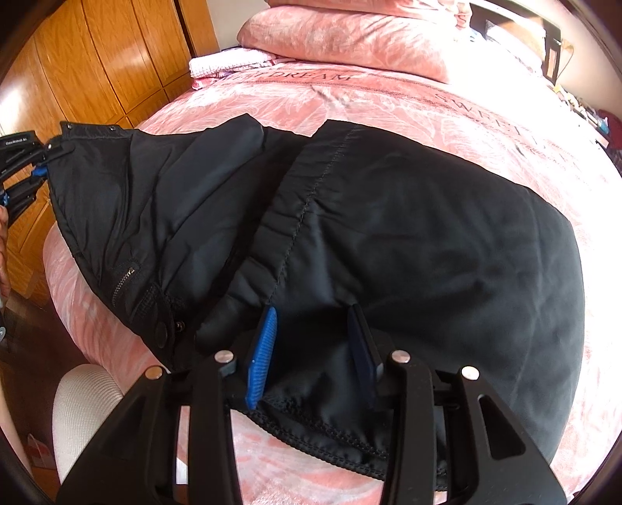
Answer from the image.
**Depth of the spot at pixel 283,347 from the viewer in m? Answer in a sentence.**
The camera is 0.11 m from the spot at pixel 283,347.

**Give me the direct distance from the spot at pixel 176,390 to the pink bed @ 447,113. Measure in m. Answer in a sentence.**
The distance is about 0.44 m.

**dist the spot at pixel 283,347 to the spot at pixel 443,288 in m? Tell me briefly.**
Roughly 0.09 m.

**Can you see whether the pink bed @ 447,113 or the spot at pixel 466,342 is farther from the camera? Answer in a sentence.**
I think the pink bed @ 447,113.

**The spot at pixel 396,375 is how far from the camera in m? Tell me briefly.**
Somewhere near 0.07 m.

